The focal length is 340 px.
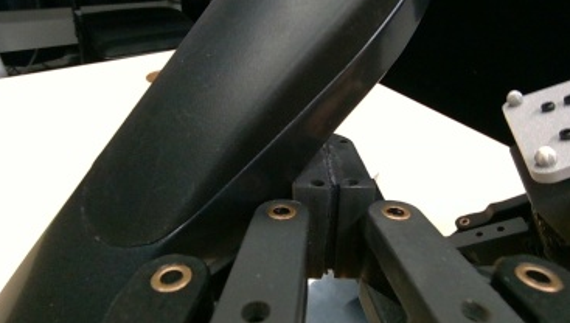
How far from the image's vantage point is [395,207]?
77 mm

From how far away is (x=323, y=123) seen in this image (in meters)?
0.08

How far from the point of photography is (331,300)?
19.3 cm

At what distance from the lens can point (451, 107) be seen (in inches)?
39.37

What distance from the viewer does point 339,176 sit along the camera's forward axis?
3.45 inches

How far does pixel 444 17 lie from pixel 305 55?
3.385 ft

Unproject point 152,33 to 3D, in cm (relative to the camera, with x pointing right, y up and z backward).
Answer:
(-44.2, 43.1, -114.5)

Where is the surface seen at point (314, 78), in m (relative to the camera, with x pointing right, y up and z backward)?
(0.007, 0.019, -0.078)

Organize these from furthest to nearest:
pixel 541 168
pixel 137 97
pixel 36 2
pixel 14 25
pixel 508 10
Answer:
pixel 36 2, pixel 14 25, pixel 508 10, pixel 137 97, pixel 541 168

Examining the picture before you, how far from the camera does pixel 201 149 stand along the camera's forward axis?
79 mm

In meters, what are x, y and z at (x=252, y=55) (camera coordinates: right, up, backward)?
(-0.008, 0.026, -0.082)

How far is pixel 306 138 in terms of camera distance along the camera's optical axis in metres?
0.08

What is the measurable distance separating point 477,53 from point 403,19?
980 mm

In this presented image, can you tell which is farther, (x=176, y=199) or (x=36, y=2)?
(x=36, y=2)

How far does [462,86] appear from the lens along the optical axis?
953 millimetres

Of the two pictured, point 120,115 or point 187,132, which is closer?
point 187,132

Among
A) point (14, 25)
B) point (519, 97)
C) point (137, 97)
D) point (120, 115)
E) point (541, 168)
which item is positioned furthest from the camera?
point (14, 25)

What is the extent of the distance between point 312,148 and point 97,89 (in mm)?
401

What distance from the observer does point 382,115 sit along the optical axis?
408 mm

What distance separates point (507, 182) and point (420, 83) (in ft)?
2.65

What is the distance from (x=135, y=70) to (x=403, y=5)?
44.5 cm

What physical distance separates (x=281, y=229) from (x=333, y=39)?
0.04 meters
